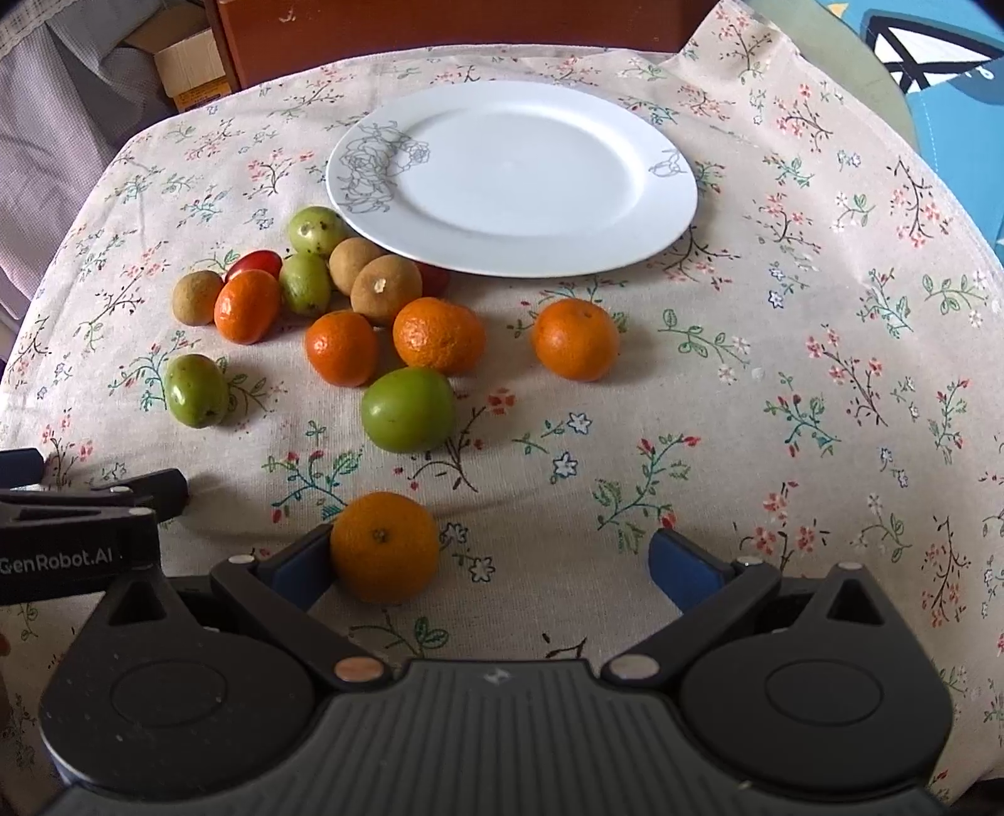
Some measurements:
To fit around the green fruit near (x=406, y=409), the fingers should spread 3 centimeters.
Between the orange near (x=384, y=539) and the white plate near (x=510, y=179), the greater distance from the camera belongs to the white plate.
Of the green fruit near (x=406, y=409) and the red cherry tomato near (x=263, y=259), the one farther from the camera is the red cherry tomato.
